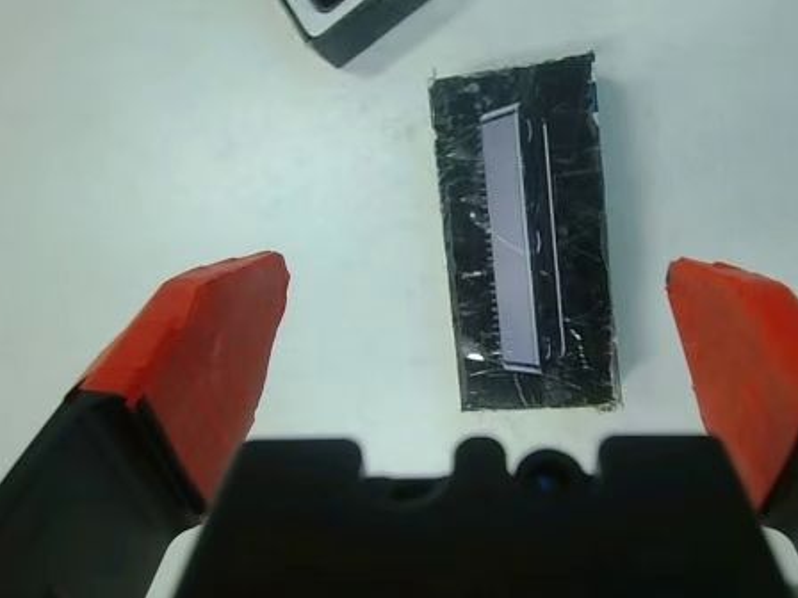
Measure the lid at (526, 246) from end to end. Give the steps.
Real span ≈ 10.8 cm
Edge pixels: (510, 68), (541, 408)
Span in the image = √((541 - 510)² + (408 - 68)²) = 341 px
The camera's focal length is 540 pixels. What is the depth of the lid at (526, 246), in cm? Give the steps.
Depth = focal length × real span / span in the image = 540 × 10.8 / 341 = 17.1 cm
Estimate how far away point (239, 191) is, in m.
0.217
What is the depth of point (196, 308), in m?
0.087
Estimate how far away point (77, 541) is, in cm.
6.5
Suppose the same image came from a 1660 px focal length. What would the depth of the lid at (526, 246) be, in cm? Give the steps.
Depth = focal length × real span / span in the image = 1660 × 10.8 / 341 = 52.6 cm
